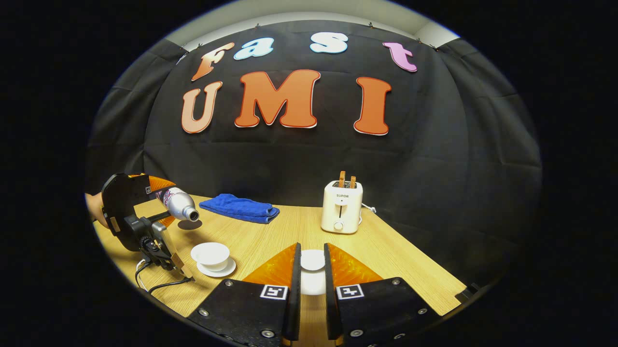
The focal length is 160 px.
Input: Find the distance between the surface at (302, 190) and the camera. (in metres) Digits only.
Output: 0.690
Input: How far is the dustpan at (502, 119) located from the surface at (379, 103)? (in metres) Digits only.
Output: Not found
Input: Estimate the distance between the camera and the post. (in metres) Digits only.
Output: Not in view
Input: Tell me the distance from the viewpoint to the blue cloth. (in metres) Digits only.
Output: 0.581
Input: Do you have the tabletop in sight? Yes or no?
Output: Yes
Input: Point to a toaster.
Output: (341, 206)
